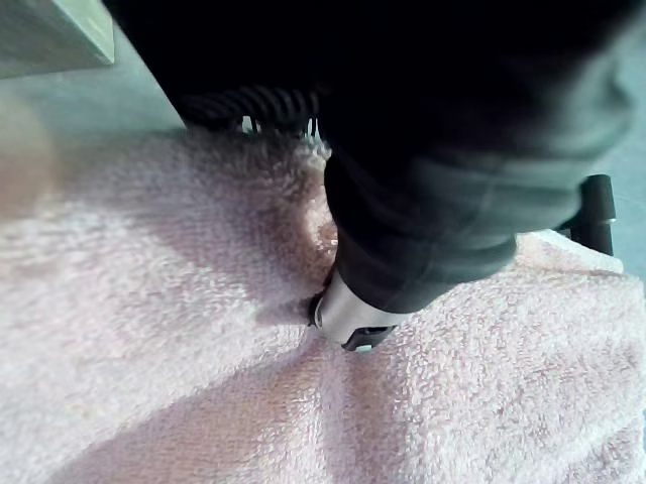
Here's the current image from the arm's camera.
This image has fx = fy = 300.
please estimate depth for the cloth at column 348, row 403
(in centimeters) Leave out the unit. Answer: 10.6
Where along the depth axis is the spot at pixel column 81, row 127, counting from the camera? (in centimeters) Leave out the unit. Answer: 10.2
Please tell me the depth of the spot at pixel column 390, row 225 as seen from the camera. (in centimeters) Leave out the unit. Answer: 6.4
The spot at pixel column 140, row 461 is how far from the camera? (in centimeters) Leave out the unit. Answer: 10.3
